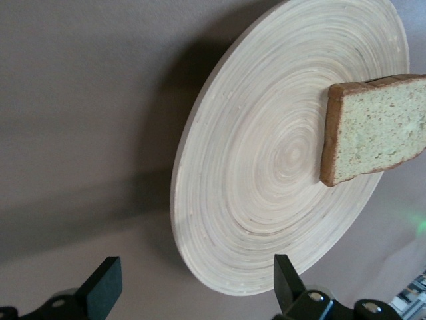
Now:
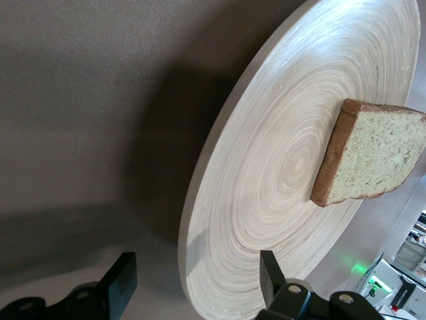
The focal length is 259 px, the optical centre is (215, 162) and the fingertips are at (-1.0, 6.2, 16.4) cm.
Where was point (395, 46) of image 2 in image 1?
[367, 26]
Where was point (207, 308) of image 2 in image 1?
[220, 284]
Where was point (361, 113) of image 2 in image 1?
[346, 97]
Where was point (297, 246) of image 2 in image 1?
[315, 223]
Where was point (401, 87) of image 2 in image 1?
[395, 56]
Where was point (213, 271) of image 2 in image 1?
[222, 256]
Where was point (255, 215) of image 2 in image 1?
[258, 205]
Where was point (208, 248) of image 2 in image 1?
[210, 240]
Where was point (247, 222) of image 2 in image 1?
[250, 212]
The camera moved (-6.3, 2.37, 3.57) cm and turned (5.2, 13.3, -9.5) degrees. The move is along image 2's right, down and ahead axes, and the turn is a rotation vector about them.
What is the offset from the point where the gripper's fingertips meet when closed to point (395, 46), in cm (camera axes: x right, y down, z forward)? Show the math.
Match in image 1: (367, 26)
Lens distortion: small
With the camera's turn undone = (367, 26) rotated by (-5.2, -13.3, 9.5) degrees = (306, 85)
Shift in x = 306 - 395 = -89 px
Pixels from centre = 306 - 215 = 91 px
Depth = (focal length * move right - pixels from centre * move ahead) / shift = (259 * (-6.3) - 91 * 3.57) / (-89) = (-1631.7 - 324.87) / (-89) = -1956.57 / (-89) = 22.0 cm
Right of the camera ~ 15.5 cm
Down from the camera ~ -10.0 cm
From the fingertips = (right, down, depth) - fingertips = (15.5, -10.0, 22.0) - (-1.0, 6.2, 16.4) = (16.5, -16.2, 5.6) cm
Between the fingers? no
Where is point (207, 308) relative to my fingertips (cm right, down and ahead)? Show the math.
Match in image 1: (220, 284)
Lens distortion: small
With the camera's turn undone = (220, 284) rotated by (-5.2, -13.3, 9.5) degrees = (134, 313)
Shift in x = 134 - 207 = -73 px
Pixels from centre = 134 - 215 = -81 px
Depth = (focal length * move right - pixels from centre * move ahead) / shift = (259 * (-6.3) - (-81) * 3.57) / (-73) = (-1631.7 - (-289.17)) / (-73) = -1342.53 / (-73) = 18.4 cm
Right of the camera = (x - centre x) * depth / focal length = (207 - 215) * 18.4 / 259 = -0.6 cm
Down from the camera = (y - centre y) * depth / focal length = (308 - 162) * 18.4 / 259 = 10.4 cm
From the fingertips = (right, down, depth) - fingertips = (-0.6, 10.4, 18.4) - (-1.0, 6.2, 16.4) = (0.4, 4.2, 2.0) cm
Between the fingers? no
